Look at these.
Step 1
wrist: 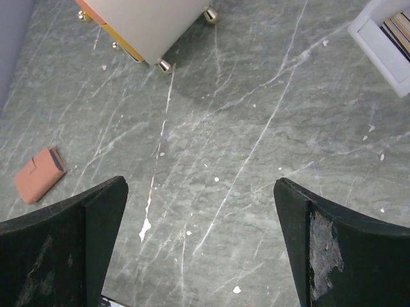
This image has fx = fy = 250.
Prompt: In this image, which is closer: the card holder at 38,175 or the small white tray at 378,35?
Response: the small white tray

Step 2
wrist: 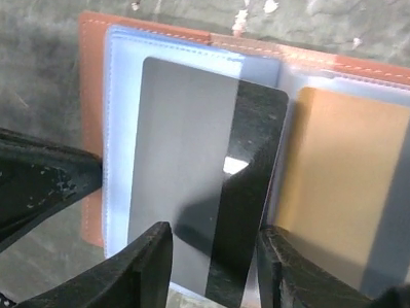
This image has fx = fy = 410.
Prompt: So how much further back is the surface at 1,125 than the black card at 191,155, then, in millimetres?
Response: 67 mm

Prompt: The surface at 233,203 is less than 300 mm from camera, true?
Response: yes

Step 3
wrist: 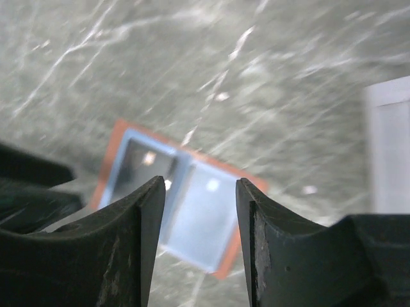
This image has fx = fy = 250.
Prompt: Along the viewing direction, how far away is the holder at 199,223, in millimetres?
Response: 231 mm

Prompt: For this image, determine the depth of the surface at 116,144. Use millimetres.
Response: 250 mm

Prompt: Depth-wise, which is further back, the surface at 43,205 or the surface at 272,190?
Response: the surface at 272,190

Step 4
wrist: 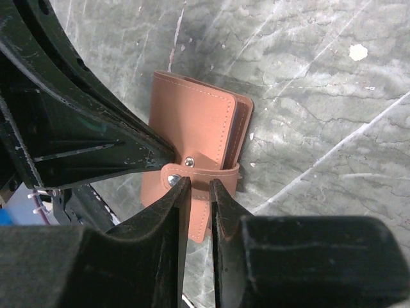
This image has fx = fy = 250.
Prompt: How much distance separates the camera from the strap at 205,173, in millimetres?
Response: 151 mm

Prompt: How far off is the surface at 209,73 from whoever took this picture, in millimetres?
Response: 166 mm

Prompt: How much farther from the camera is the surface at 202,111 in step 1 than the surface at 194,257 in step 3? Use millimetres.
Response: 197 mm

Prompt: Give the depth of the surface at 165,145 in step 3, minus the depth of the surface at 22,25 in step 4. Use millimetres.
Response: 121 mm

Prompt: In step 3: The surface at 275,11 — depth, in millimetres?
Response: 212 mm

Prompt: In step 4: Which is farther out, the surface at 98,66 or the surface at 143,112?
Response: the surface at 98,66

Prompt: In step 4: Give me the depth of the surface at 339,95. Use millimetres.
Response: 120 mm

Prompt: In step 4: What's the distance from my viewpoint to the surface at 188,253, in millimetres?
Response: 213 mm

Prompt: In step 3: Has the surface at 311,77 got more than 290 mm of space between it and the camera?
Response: no

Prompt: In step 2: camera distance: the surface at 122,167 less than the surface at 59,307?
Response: no

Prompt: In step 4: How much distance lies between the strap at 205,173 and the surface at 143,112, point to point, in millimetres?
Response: 99 mm

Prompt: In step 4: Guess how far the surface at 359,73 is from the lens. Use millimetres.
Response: 113 mm

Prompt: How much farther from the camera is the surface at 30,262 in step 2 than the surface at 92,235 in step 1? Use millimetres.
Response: 122 mm

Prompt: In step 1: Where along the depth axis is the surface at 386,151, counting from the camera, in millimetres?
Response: 321 mm

